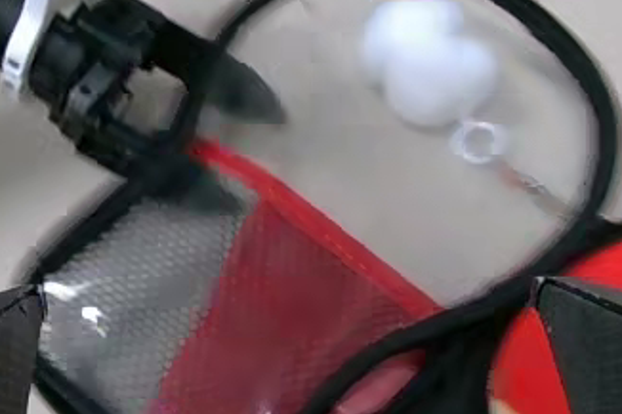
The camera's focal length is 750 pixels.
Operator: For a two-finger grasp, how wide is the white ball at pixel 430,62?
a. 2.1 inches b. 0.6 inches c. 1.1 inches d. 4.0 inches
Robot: a. 2.1 inches
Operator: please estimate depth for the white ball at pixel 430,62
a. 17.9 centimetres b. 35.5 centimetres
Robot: b. 35.5 centimetres
